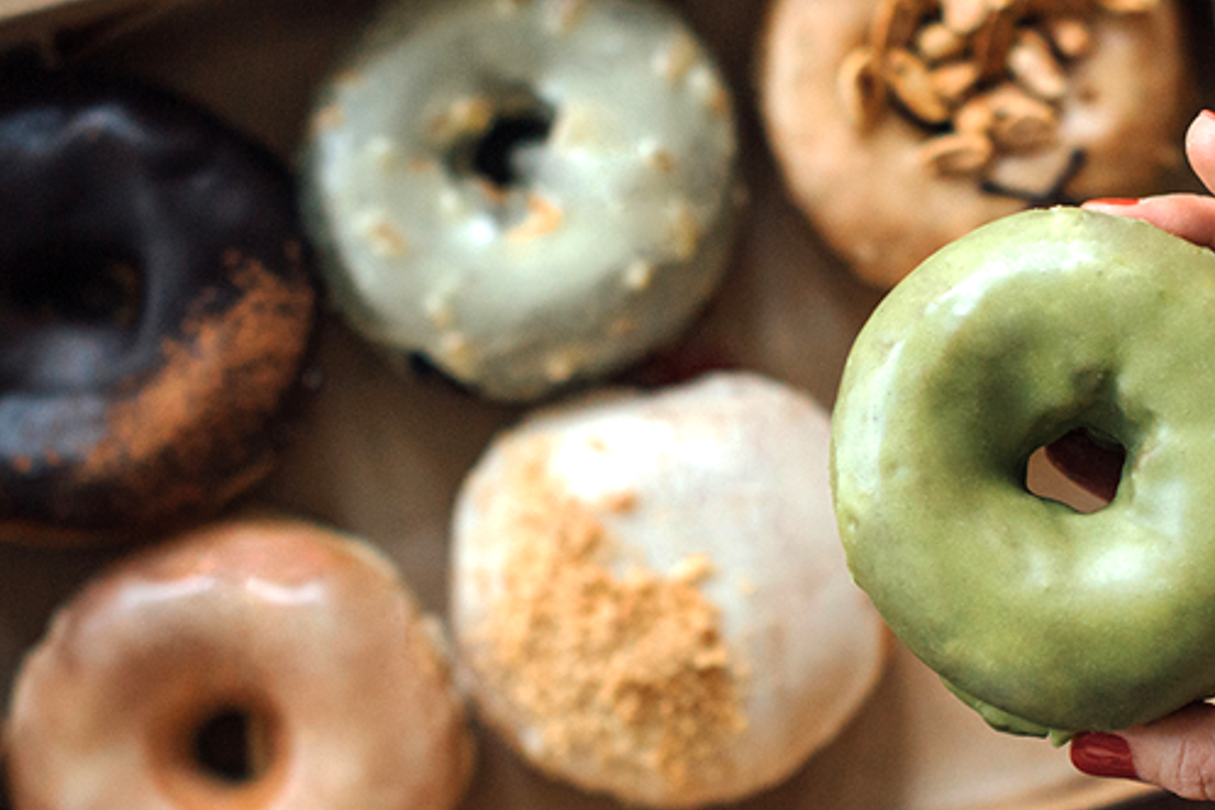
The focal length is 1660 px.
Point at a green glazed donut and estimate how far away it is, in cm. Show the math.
Location: (1106, 379)
Endpoints: (1028, 213), (1130, 725)
Size in pixels = √((1130 − 1028)² + (725 − 213)²) = 522 px
Real size ≈ 8.8 cm
Depth = focal length × real size ÷ size in pixels = 1660 × 8.8 ÷ 522 = 28.0 cm
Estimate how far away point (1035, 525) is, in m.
0.283
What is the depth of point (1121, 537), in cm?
28.1
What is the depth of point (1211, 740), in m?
0.300
